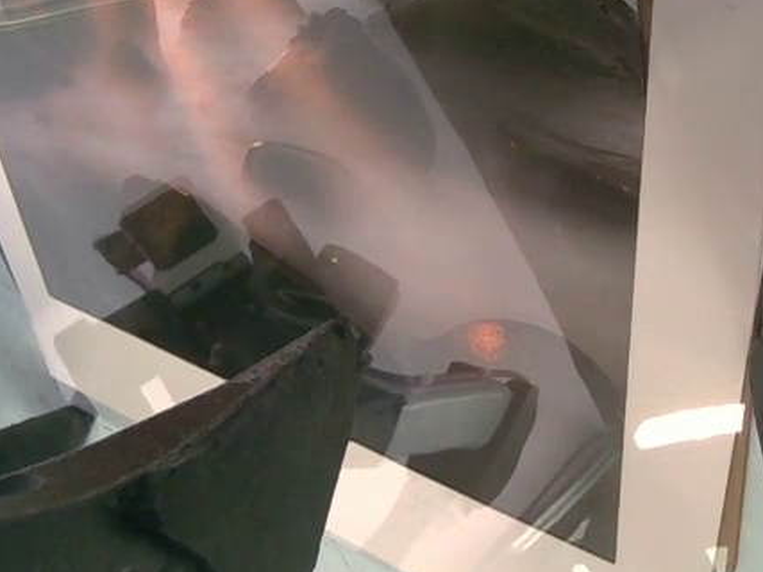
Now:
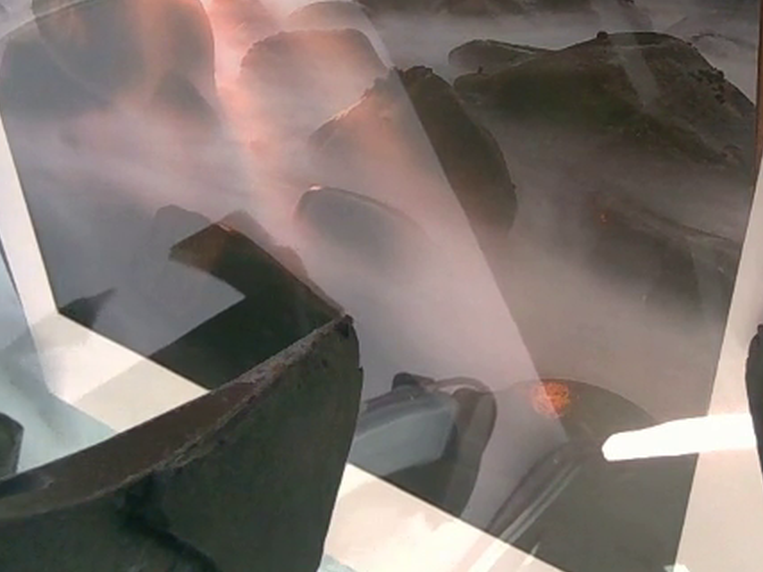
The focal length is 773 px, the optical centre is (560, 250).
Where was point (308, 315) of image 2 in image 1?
[266, 276]
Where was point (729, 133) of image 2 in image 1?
[616, 43]
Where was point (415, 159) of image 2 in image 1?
[340, 104]
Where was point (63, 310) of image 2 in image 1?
[54, 293]
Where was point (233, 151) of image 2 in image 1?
[182, 114]
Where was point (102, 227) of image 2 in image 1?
[78, 204]
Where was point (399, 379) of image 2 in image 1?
hidden
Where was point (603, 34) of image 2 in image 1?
out of view
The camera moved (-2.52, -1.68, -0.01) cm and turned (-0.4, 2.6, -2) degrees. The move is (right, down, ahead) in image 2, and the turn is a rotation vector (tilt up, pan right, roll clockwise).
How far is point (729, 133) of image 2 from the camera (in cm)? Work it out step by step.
In image 1: (616, 43)
Lens distortion: small
With the camera's turn undone = (616, 43) rotated by (0.4, -2.6, 2) degrees = (588, 39)
Disparity in x = 588 - 729 = -141 px
Pixels from centre = 588 - 560 = 28 px
Depth = (focal length * move right - pixels from centre * move ahead) / disparity = (773 * (-2.52) - 28 * (-0.01)) / (-141) = (-1947.96 - (-0.28)) / (-141) = -1947.68 / (-141) = 13.8 cm
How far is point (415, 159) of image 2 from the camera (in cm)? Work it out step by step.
In image 1: (340, 104)
Lens distortion: small
With the camera's turn undone = (340, 104) rotated by (0.4, -2.6, 2) degrees = (307, 88)
Disparity in x = 307 - 415 = -108 px
Pixels from centre = 307 - 560 = -253 px
Depth = (focal length * move right - pixels from centre * move ahead) / disparity = (773 * (-2.52) - (-253) * (-0.01)) / (-108) = (-1947.96 - 2.53) / (-108) = -1950.49 / (-108) = 18.1 cm
